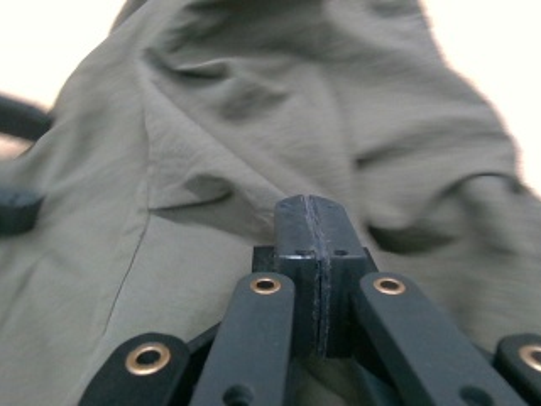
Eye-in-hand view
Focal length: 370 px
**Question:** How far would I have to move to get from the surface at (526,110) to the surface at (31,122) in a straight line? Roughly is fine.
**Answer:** Straight line: 29 centimetres.

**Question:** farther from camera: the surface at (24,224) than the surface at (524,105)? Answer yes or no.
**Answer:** no

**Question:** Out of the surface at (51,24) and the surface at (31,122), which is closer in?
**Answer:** The surface at (31,122) is closer.

